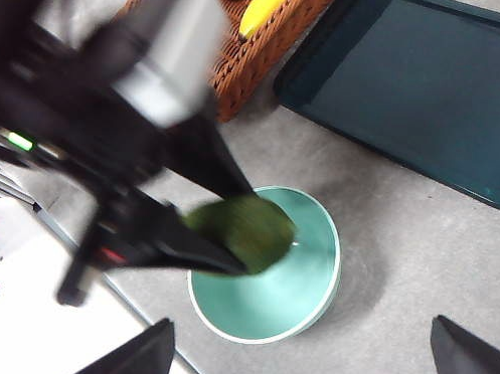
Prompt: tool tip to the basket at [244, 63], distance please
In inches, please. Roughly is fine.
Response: I estimate 13 in.

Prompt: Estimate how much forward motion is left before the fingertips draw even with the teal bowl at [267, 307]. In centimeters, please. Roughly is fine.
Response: I'd say 21 cm.

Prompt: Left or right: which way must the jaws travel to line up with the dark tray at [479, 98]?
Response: Right, as far as I can tell.

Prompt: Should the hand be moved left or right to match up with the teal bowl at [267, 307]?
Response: Left, no doubt.

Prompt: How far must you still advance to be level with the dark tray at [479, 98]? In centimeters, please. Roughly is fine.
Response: Approx. 29 cm.

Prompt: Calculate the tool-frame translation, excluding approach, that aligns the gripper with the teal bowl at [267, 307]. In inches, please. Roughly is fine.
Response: Move the gripper 1 in left and 5 in down.

